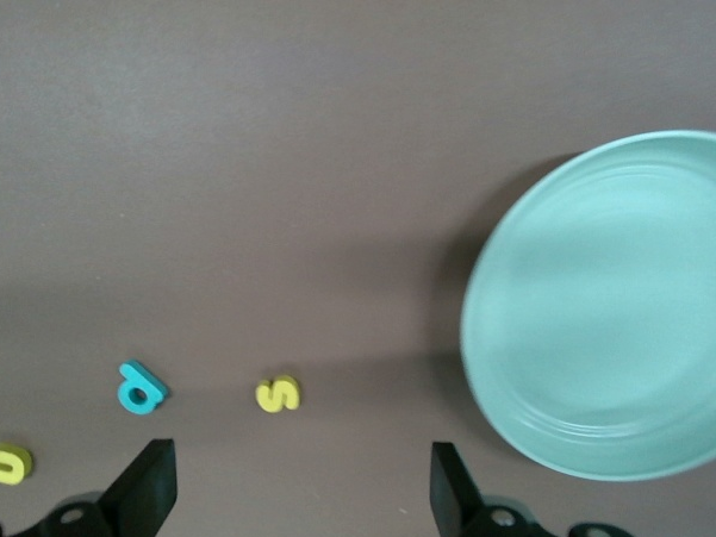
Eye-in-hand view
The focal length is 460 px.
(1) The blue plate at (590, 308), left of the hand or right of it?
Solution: Right
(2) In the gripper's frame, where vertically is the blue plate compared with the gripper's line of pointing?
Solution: Up by 3.5 cm
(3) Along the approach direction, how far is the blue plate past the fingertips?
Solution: About 10.5 cm
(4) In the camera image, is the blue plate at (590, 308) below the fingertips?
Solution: No
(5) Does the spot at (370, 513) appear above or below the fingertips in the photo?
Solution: Below
